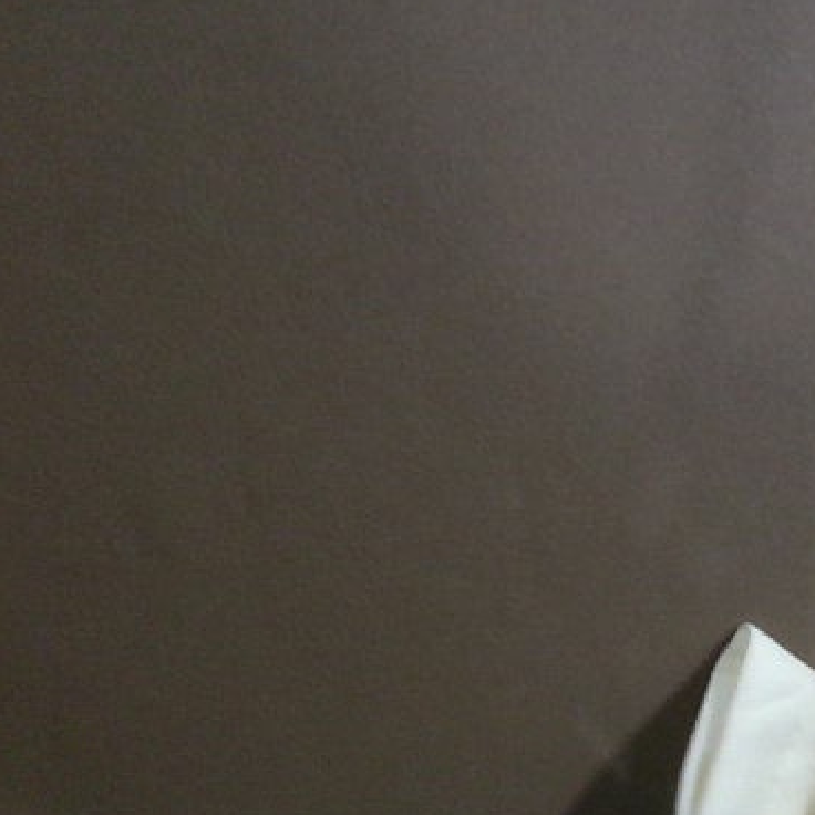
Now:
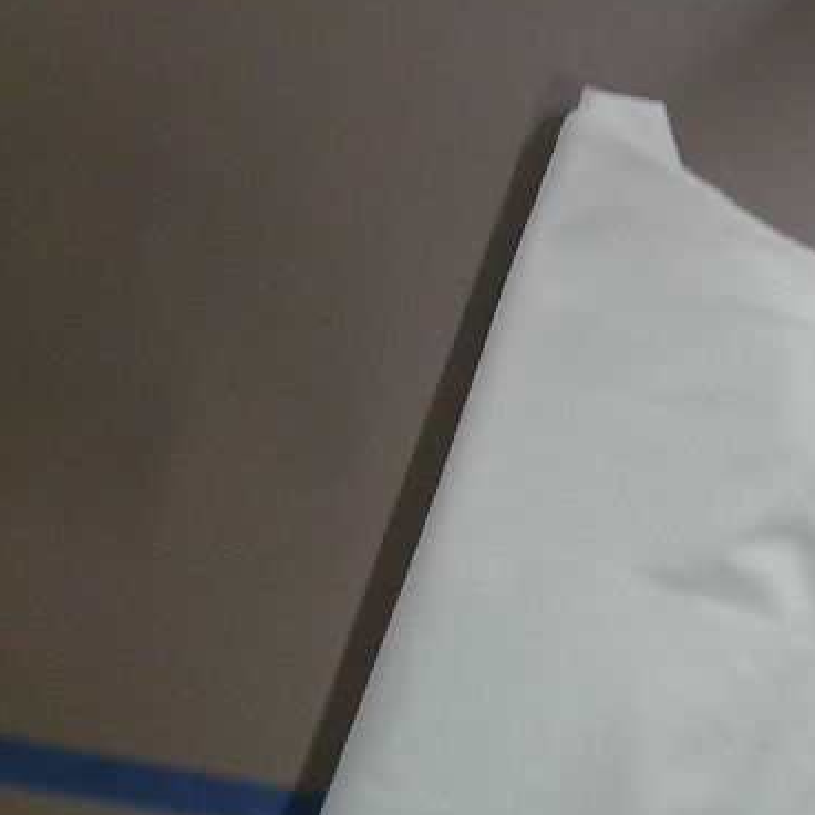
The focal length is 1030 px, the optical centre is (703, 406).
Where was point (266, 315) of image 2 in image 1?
out of view
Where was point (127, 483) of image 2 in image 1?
out of view
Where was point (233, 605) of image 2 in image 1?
out of view
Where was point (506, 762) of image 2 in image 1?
out of view
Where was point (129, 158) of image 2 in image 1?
out of view
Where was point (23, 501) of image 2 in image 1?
out of view
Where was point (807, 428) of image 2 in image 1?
out of view
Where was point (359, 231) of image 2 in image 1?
out of view
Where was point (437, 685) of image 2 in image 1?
out of view
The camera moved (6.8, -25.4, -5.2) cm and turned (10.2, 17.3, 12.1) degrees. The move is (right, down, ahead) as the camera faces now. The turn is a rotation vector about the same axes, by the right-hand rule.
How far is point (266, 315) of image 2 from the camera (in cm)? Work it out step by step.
Match in image 1: out of view, so can't triangulate
Depth ~ 25.7 cm
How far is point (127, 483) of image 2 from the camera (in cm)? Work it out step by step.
Match in image 1: out of view, so can't triangulate
Depth ~ 23.4 cm
